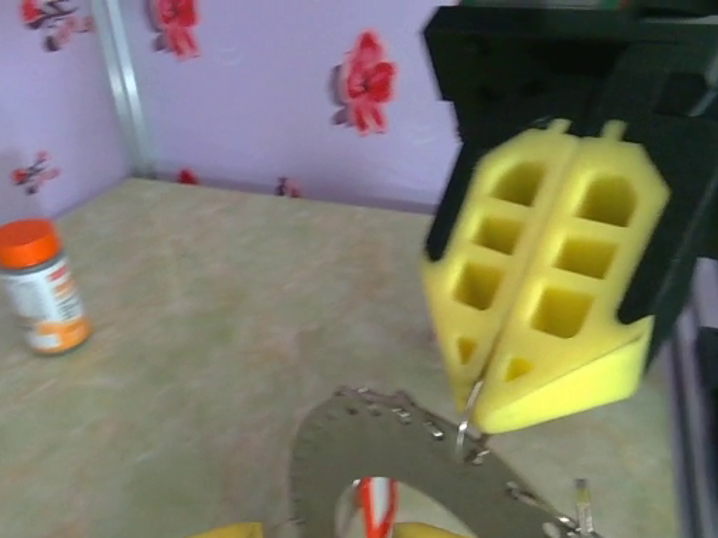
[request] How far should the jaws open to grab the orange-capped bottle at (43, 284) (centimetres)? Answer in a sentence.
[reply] The orange-capped bottle at (43, 284) measures 5.2cm across.
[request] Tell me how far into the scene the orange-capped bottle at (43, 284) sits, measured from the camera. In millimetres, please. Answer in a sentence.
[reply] In this image, the depth of the orange-capped bottle at (43, 284) is roughly 449mm.
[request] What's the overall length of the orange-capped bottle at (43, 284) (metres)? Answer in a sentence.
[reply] The longest side of the orange-capped bottle at (43, 284) is approximately 0.115m.
